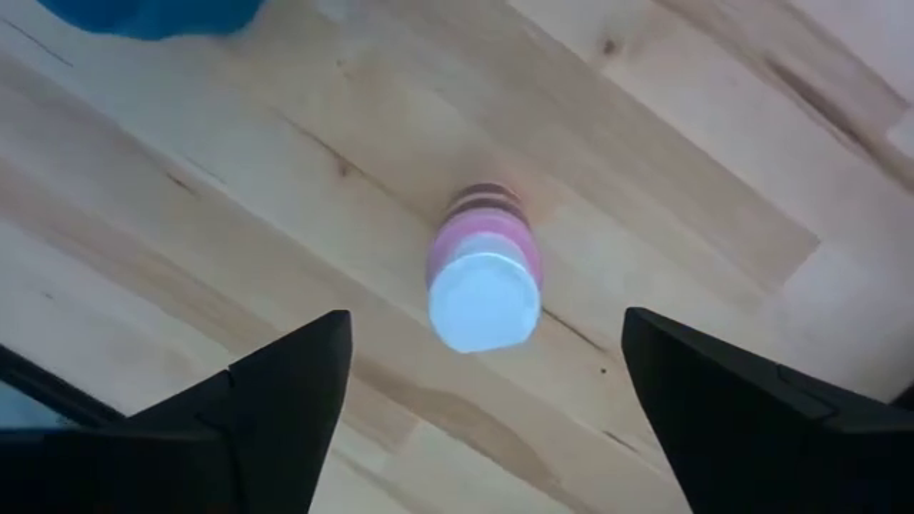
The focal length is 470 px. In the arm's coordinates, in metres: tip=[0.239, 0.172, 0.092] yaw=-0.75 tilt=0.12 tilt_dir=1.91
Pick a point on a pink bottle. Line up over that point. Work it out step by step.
Pink bottle: pixel (486, 279)
Spot straight below the gripper: (498, 334)
Offset right in the image: about -0.003 m
Offset up in the image: about 0.012 m
Image right, in the arm's axes = (cos(yaw), sin(yaw)) = (cos(-0.75), sin(-0.75)) = (0.732, -0.682)
Image up, in the arm's axes = (-sin(yaw), cos(yaw)) = (0.682, 0.732)
Move = offset right * image right + offset up * image up = -0.003 * (0.732, -0.682) + 0.012 * (0.682, 0.732) = (0.006, 0.011) m
Target = tip + move = (0.239, 0.172) + (0.006, 0.011) = (0.245, 0.183) m
Length of the move = sqrt(0.006^2 + 0.011^2) = 0.013 m
Already lined up (within 0.02 m)? 0.013 < 0.02, so yes
